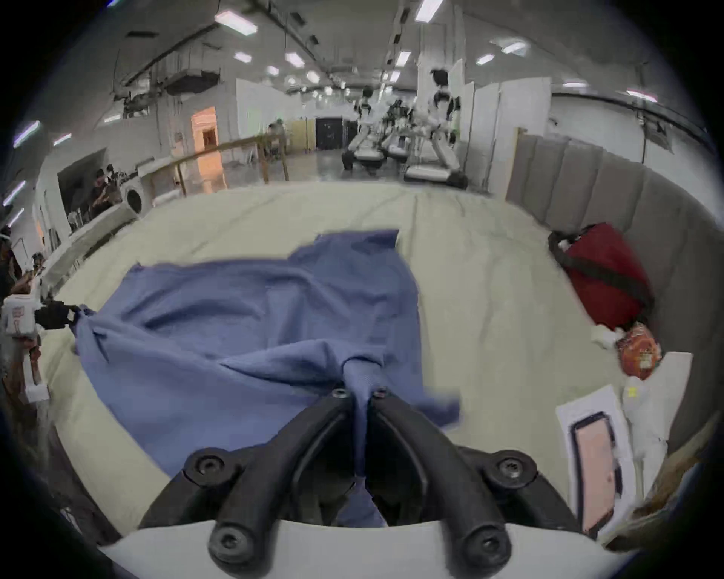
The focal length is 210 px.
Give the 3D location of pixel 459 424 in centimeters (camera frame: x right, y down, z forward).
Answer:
(8.5, 11.8, 15.0)

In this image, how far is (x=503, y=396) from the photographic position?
16.9 centimetres

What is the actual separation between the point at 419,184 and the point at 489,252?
1.972 metres

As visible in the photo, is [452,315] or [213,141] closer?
[452,315]

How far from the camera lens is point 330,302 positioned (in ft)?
0.846

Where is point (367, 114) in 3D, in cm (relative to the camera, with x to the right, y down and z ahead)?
(8.8, -272.5, 260.5)

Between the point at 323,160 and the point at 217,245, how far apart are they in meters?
5.407

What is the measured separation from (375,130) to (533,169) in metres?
3.258

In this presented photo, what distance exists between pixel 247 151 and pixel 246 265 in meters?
7.081

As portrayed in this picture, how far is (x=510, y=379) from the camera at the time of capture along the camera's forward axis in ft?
0.600

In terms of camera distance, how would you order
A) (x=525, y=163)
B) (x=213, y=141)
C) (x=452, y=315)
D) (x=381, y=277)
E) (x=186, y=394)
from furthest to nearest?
(x=213, y=141)
(x=525, y=163)
(x=381, y=277)
(x=452, y=315)
(x=186, y=394)

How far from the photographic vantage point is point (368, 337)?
223mm

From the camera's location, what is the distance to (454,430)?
14.7cm

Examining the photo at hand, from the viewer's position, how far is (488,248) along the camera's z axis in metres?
0.400

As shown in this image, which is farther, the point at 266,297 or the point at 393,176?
the point at 393,176

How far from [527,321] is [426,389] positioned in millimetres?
193

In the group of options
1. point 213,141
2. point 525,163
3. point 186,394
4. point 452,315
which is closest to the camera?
point 186,394

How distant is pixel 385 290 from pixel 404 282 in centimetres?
3.1

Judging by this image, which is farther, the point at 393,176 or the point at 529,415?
the point at 393,176

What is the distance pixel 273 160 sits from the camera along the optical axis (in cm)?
522.3

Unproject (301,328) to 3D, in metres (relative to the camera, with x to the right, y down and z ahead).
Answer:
(-0.069, 0.044, 0.233)

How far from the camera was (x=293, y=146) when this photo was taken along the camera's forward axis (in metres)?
5.885

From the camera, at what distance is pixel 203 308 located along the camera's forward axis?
0.241 metres
